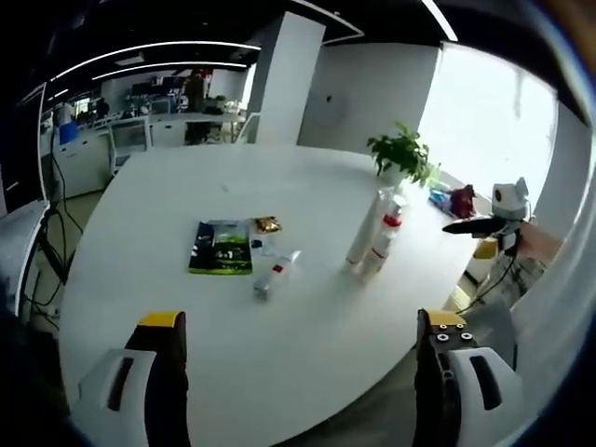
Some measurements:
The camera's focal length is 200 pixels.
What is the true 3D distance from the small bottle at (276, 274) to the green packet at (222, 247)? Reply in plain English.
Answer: About 13.2cm apart.
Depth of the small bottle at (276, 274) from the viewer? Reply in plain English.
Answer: Estimated at 30.9cm.
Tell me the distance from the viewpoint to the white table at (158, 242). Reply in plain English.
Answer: I'd estimate 32.7cm.
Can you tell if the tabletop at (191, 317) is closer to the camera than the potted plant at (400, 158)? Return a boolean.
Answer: true
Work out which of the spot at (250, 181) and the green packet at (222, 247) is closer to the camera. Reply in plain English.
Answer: Going with the green packet at (222, 247).
